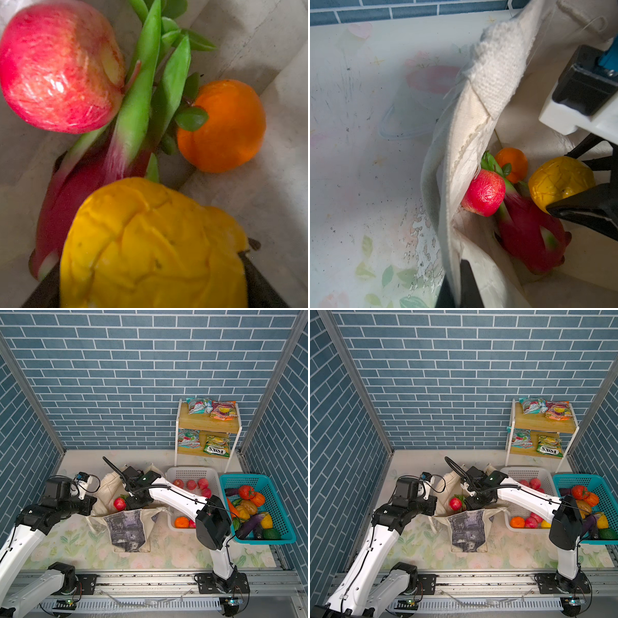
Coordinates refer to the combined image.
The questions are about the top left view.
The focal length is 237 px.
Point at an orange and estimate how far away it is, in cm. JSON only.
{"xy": [226, 126], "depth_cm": 14.9}
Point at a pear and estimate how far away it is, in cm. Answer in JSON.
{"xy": [153, 254], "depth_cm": 6.3}
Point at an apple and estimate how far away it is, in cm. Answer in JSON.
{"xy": [57, 67], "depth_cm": 8.5}
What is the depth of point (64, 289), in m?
0.07
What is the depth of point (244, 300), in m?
0.07
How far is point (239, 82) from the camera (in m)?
0.16
